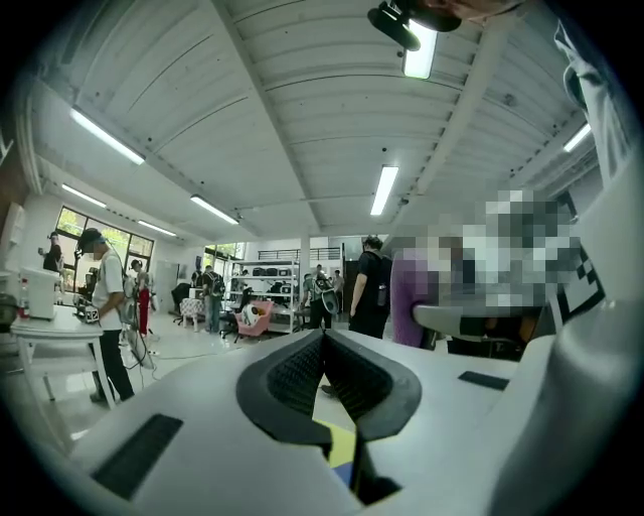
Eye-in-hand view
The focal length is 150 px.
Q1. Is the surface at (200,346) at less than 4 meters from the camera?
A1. Yes.

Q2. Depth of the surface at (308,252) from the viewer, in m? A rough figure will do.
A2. 4.6

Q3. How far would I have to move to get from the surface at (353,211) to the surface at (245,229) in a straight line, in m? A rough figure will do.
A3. 3.2

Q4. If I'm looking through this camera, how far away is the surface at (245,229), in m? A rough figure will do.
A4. 4.3

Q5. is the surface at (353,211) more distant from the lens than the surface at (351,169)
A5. Yes.

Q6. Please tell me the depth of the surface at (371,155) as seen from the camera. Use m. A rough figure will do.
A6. 2.0

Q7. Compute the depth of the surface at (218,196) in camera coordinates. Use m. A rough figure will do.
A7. 2.8

